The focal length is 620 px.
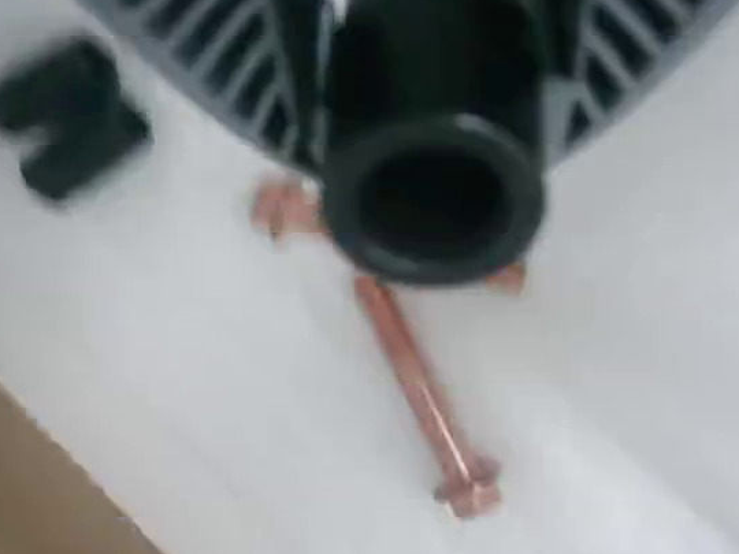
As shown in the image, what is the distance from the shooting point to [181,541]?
28.5 cm

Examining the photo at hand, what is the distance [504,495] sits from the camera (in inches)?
11.43

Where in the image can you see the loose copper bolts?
[409,374]

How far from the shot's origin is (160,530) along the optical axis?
28.6cm

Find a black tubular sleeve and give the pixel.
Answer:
(435, 196)

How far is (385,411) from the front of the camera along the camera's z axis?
0.304 metres

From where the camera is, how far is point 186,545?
11.20 inches
